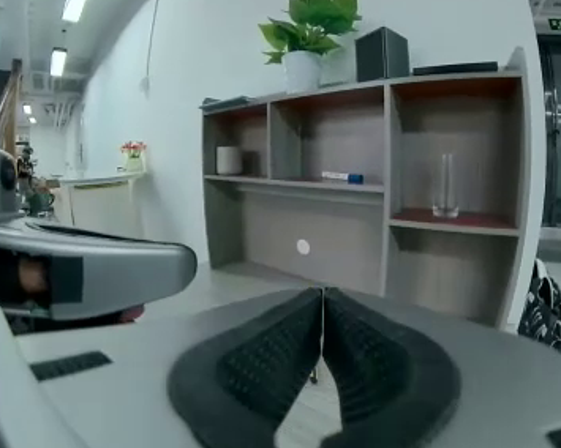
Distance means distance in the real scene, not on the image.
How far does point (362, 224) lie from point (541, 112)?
0.51 m

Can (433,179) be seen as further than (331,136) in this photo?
No

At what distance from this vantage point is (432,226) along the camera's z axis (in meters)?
0.38

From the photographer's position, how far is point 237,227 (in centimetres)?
93.5

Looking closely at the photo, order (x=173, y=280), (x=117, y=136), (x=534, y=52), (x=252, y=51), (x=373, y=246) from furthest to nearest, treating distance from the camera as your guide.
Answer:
(x=117, y=136) > (x=252, y=51) > (x=373, y=246) > (x=534, y=52) > (x=173, y=280)

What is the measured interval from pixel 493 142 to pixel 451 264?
30.1 centimetres

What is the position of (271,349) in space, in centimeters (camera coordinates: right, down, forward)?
(-0.4, 4.4, 8.2)

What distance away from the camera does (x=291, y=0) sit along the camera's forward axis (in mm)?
399

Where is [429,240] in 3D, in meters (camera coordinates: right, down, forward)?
(0.350, 0.052, 0.506)

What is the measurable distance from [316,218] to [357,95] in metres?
0.37

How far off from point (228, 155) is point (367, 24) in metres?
0.57

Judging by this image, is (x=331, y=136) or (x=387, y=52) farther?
(x=331, y=136)

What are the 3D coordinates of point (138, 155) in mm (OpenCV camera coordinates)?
(-958, -414, 1467)

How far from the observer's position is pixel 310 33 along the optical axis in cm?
45.5

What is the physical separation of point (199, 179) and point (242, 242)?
38.3 centimetres

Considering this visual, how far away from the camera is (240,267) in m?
0.90

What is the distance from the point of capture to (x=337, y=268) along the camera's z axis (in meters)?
0.70

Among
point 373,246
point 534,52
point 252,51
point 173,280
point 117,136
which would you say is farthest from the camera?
point 117,136

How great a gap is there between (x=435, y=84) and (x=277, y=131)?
0.40m

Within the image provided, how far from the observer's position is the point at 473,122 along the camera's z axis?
1.225 feet

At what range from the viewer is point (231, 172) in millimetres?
761

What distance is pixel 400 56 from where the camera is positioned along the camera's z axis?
1.203ft

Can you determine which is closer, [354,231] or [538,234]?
[538,234]
